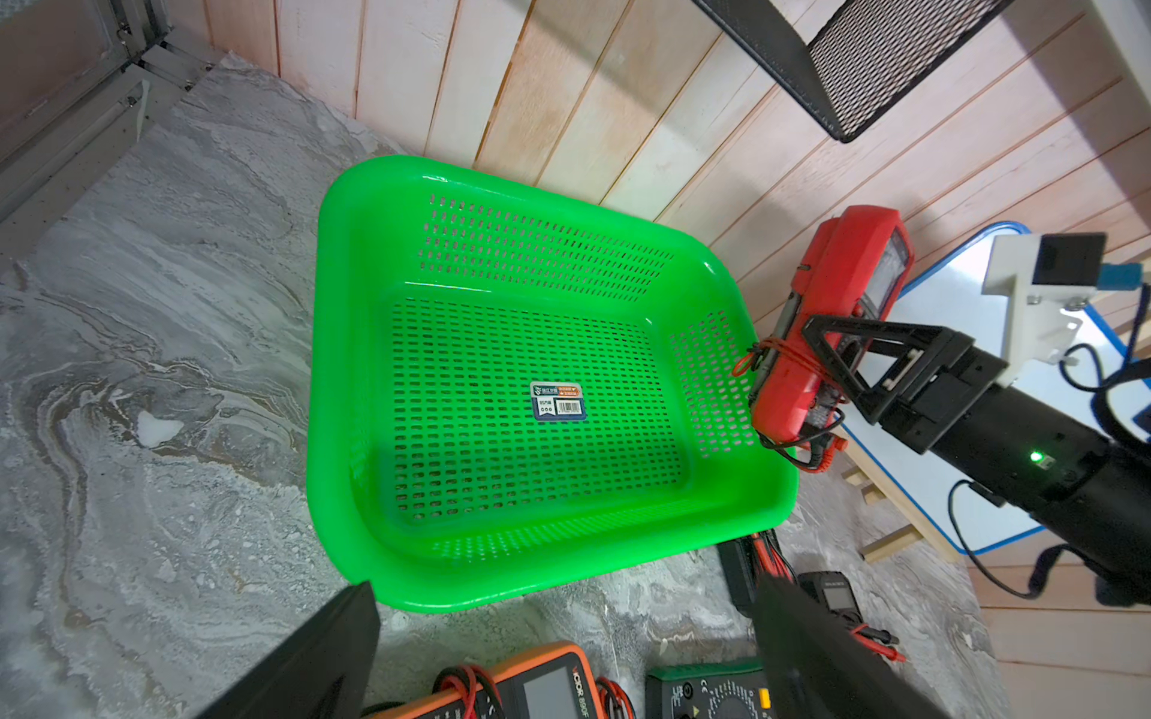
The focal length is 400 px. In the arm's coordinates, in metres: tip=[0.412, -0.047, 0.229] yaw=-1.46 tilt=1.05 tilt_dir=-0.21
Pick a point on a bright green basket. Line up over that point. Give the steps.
Bright green basket: pixel (489, 286)
Where the gripper would land: (443, 599)
Error right in the picture: about 0.026 m
Error up in the picture: about 0.238 m
Picture right, in the arm's axes = (cos(yaw), sin(yaw)) = (cos(-1.46), sin(-1.46)) = (0.111, -0.994)
Picture up, in the arm's axes = (-sin(yaw), cos(yaw)) = (0.994, 0.111)
Move = error right * picture right + error up * picture up = 0.026 * (0.111, -0.994) + 0.238 * (0.994, 0.111) = (0.239, 0.001) m
New position = tip + move = (0.412, -0.047) + (0.239, 0.001) = (0.651, -0.046) m
Length of the move = sqrt(0.239^2 + 0.001^2) = 0.239 m
Already lined up (within 0.02 m)? 0.239 >= 0.02, so no
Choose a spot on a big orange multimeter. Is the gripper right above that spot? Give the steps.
Big orange multimeter: pixel (545, 682)
Where the gripper would land: (443, 599)
Error right in the picture: about 0.082 m
Error up in the picture: about -0.042 m
Picture right, in the arm's axes = (cos(yaw), sin(yaw)) = (cos(-1.46), sin(-1.46)) = (0.111, -0.994)
Picture up, in the arm's axes = (-sin(yaw), cos(yaw)) = (0.994, 0.111)
Move = error right * picture right + error up * picture up = 0.082 * (0.111, -0.994) + (-0.042) * (0.994, 0.111) = (-0.033, -0.086) m
New position = tip + move = (0.412, -0.047) + (-0.033, -0.086) = (0.379, -0.133) m
Length of the move = sqrt((-0.033)^2 + (-0.086)^2) = 0.092 m
Lined up (within 0.02 m)? 0.092 >= 0.02, so no
